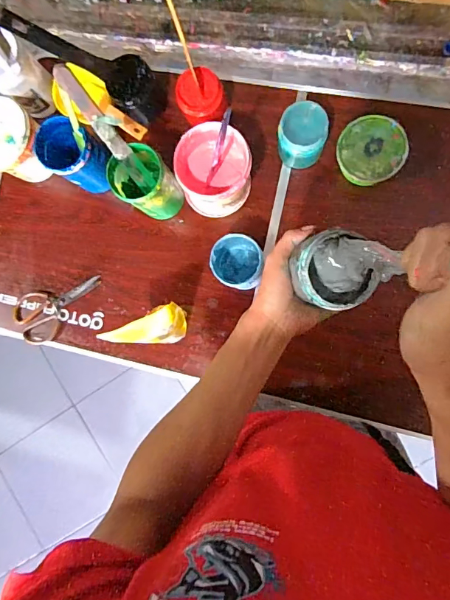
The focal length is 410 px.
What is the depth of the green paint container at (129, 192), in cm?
76.0
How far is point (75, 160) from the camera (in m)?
0.732
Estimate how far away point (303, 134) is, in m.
0.695
